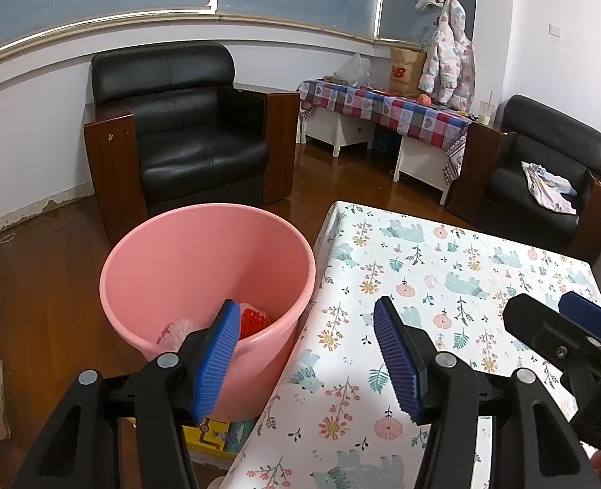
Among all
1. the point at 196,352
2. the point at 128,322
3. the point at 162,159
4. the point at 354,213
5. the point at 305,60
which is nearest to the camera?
the point at 196,352

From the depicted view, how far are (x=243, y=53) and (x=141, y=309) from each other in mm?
1785

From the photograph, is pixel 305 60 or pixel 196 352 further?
pixel 305 60

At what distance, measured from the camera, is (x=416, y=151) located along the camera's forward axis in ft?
5.12

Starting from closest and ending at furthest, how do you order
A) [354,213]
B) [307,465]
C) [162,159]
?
[307,465] < [354,213] < [162,159]

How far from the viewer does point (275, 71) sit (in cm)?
174.8

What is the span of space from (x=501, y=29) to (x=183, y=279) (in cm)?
221.5

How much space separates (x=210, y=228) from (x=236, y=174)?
0.81 meters

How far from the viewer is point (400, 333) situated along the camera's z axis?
0.09 meters

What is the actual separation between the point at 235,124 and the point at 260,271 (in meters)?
1.12

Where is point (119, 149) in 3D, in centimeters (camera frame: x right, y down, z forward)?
(-59.7, -30.1, 77.8)

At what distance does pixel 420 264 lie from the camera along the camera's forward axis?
1.159ft

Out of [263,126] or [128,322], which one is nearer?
[128,322]

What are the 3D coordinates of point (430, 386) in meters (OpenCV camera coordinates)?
(0.034, 0.038, 0.065)

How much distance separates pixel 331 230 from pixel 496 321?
253mm

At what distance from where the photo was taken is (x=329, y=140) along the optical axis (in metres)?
2.04

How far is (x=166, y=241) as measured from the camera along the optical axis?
0.34 meters

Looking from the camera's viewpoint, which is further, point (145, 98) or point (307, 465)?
point (145, 98)

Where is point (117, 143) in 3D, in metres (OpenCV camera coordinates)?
(-0.600, -0.317, 0.766)

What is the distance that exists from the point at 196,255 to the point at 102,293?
0.532 ft

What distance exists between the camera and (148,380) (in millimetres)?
65

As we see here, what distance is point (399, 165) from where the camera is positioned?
169.2cm

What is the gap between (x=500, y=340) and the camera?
25.3 cm
